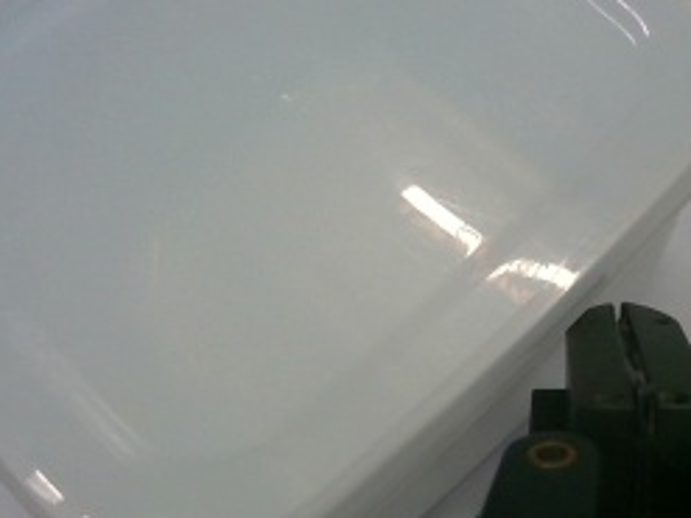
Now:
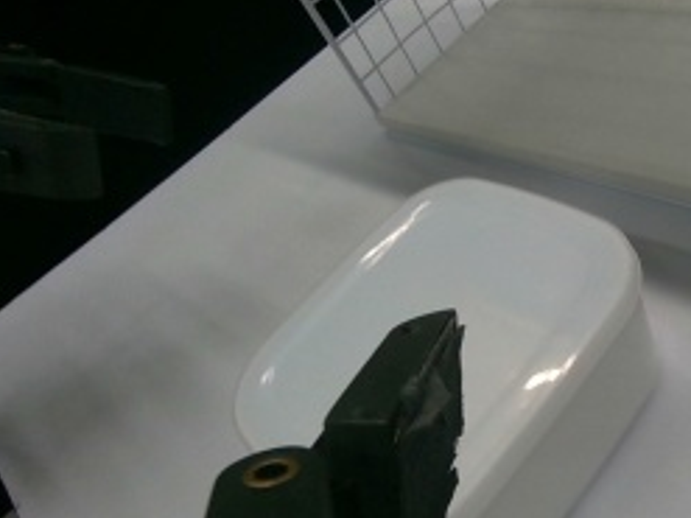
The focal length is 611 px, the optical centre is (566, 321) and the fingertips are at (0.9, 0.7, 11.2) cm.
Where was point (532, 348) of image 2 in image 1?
[516, 212]
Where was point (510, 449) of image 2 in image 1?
[451, 408]
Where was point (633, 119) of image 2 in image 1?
out of view
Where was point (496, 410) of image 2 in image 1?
[435, 311]
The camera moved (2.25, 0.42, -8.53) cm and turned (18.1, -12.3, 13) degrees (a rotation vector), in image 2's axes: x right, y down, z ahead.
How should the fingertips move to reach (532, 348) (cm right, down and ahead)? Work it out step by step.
In image 1: (516, 212)
Lens distortion: small
Corrected for the turn = (516, 212) rotated by (-18.1, 12.3, -13) degrees = (646, 405)
Disparity in x = 646 - 532 = 114 px
Pixels from centre = 646 - 566 = 80 px
Depth = (focal length · move right - pixels from centre · move ahead) / disparity = (611 · 2.25 - 80 · (-8.53)) / 114 = (1374.75 - (-682.4)) / 114 = 2057.15 / 114 = 18.0 cm
Right of the camera = (x - centre x) · depth / focal length = (532 - 566) · 18.0 / 611 = -1.0 cm
Down from the camera = (y - centre y) · depth / focal length = (348 - 321) · 18.0 / 611 = 0.8 cm
Offset = (right, down, depth) - fingertips = (-1.0, 0.8, 18.0) - (0.9, 0.7, 11.2) = (-1.9, 0.1, 6.8) cm
Would the fingertips close on that exact spot? no
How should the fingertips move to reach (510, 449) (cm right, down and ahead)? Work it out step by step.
In image 1: (451, 408)
Lens distortion: small
Corrected for the turn = (451, 408) rotated by (-18.1, 12.3, -13) degrees = (626, 629)
Disparity in y = 629 - 449 = 180 px
Pixels from centre = 629 - 321 = 308 px
Depth = (focal length · move down - pixels from centre · move ahead) / disparity = (611 · 0.42 - 308 · (-8.53)) / 180 = (256.62 - (-2627.24)) / 180 = 2883.86 / 180 = 16.0 cm
Right of the camera = (x - centre x) · depth / focal length = (510 - 566) · 16.0 / 611 = -1.5 cm
Down from the camera = (y - centre y) · depth / focal length = (449 - 321) · 16.0 / 611 = 3.4 cm
Offset = (right, down, depth) - fingertips = (-1.5, 3.4, 16.0) - (0.9, 0.7, 11.2) = (-2.4, 2.7, 4.8) cm
Would the fingertips close on that exact spot? no
